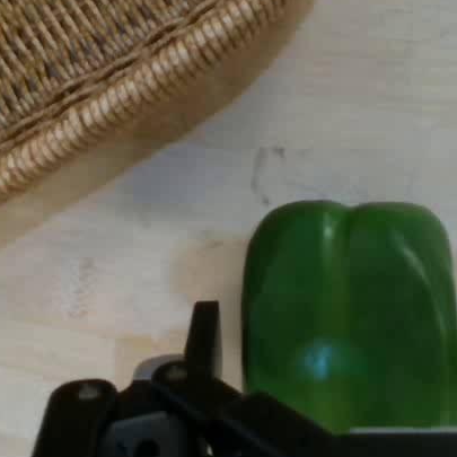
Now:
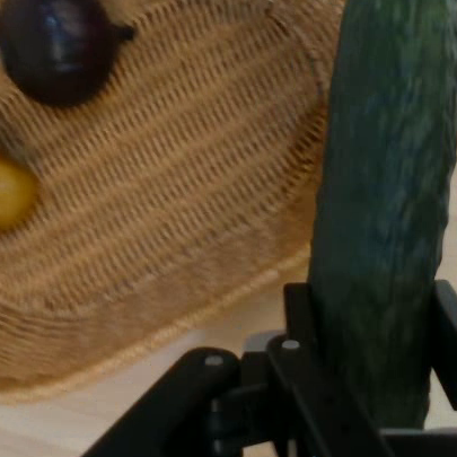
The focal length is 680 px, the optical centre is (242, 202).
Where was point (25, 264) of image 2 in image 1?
out of view
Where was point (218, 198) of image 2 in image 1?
out of view
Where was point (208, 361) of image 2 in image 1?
on the gripper
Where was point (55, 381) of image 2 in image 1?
out of view
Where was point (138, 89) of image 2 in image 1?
out of view
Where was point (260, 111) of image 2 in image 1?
out of view
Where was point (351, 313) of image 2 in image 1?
out of view
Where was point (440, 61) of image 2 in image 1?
out of view
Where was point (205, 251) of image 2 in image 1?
[81, 69]
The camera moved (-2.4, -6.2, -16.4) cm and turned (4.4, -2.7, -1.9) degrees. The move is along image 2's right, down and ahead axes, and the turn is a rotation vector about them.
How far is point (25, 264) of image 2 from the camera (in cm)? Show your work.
Match in image 1: out of view, so can't triangulate
Estimated depth: about 45.7 cm
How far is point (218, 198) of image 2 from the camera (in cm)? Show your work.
Match in image 1: out of view, so can't triangulate
Estimated depth: about 43.3 cm
